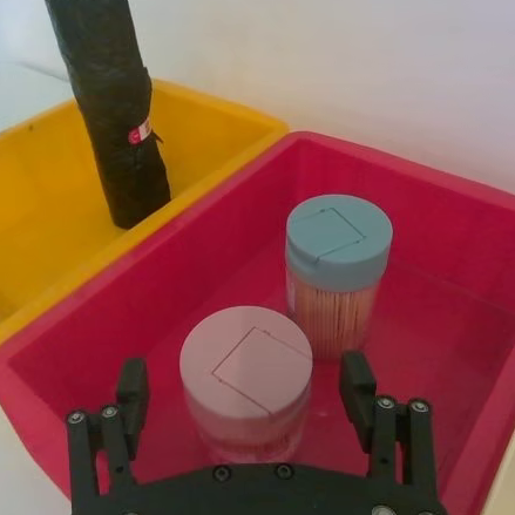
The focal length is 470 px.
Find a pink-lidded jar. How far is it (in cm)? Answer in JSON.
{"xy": [246, 358], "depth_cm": 17.3}
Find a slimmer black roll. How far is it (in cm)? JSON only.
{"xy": [89, 12], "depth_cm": 24.8}
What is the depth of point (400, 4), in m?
0.287
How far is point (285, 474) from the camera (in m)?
0.110
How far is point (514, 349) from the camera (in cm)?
18.0
